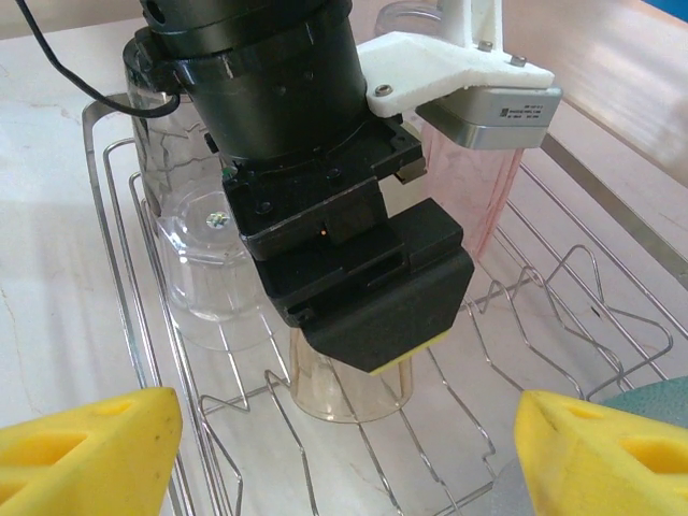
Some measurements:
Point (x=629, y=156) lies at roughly 49.2 cm from the camera.
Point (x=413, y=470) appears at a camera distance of 27.4 cm.
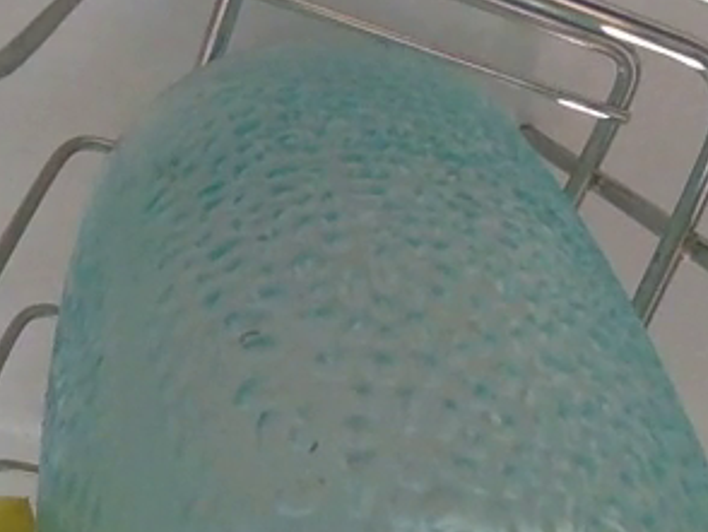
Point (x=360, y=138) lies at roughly 9.7 cm from the camera.
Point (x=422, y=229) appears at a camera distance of 8.5 cm.
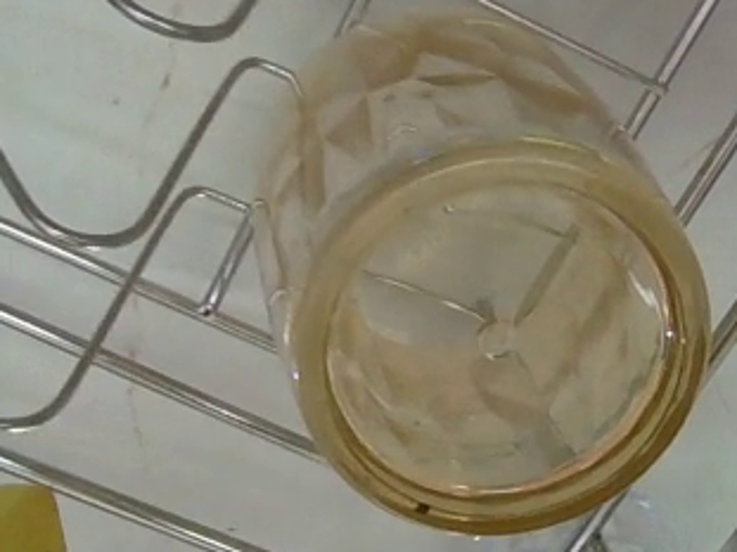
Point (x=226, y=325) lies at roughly 23.9 cm from the camera.
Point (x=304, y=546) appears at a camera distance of 26.7 cm.
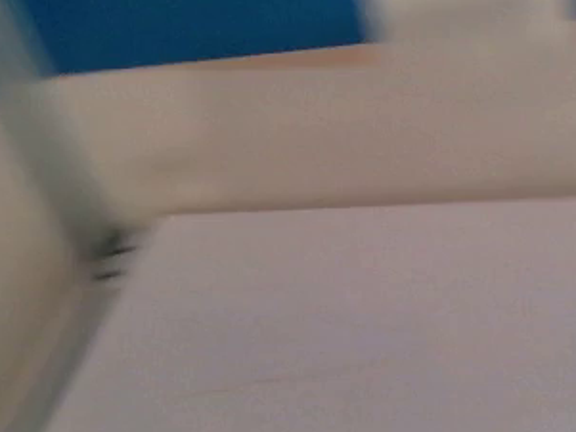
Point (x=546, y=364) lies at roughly 41.9 cm from the camera.
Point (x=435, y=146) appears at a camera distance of 54.2 cm.
